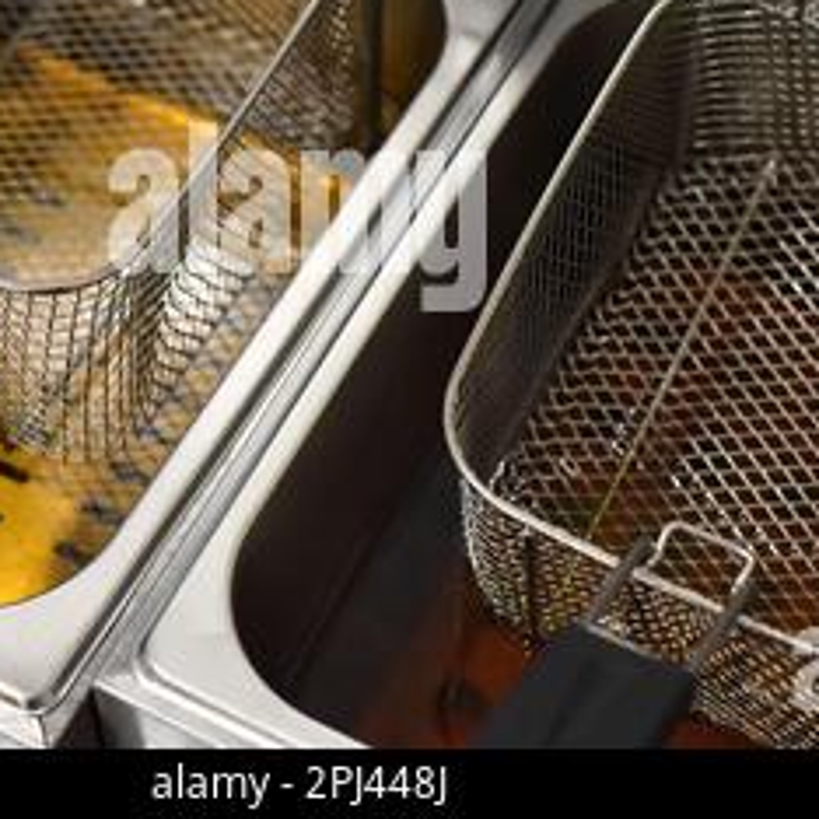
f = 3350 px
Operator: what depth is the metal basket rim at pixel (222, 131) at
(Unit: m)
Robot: 1.063 m.
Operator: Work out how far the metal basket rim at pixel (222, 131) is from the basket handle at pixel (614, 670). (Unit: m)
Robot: 0.244 m.
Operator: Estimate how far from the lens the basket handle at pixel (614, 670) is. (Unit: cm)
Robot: 90.6 cm.
